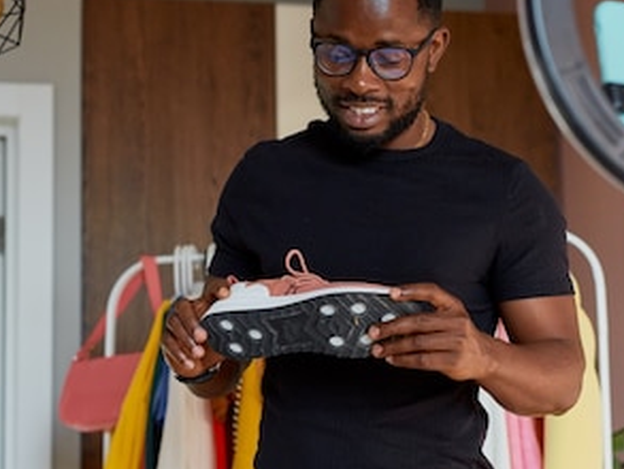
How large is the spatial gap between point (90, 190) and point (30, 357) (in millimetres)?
468

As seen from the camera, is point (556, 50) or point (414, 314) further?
point (414, 314)

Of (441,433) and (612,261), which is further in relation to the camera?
(612,261)

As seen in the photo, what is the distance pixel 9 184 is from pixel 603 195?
5.11 feet

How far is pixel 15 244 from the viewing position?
434 centimetres

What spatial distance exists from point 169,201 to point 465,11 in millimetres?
1071

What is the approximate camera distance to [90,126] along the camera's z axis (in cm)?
446

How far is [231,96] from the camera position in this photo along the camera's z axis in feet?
15.0

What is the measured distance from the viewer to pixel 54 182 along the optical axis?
437 centimetres

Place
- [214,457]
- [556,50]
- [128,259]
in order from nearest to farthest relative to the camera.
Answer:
[556,50] < [214,457] < [128,259]

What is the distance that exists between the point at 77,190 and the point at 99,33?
0.45 metres

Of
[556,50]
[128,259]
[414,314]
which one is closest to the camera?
[556,50]

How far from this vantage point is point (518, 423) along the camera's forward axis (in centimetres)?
306

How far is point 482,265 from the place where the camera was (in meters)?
1.67

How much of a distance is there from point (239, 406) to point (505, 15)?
6.91 ft

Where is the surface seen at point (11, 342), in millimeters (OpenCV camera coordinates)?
(-766, 274, 4340)

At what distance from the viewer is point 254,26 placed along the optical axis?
461 cm

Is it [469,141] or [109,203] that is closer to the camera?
[469,141]

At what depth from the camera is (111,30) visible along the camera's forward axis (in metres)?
4.53

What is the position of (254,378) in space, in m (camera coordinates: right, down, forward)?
(-0.11, 0.27, 3.16)

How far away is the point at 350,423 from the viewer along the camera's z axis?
163 cm

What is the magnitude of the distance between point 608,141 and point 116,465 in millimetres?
2525

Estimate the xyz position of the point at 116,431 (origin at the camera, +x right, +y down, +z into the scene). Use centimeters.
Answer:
(-39, 40, 343)
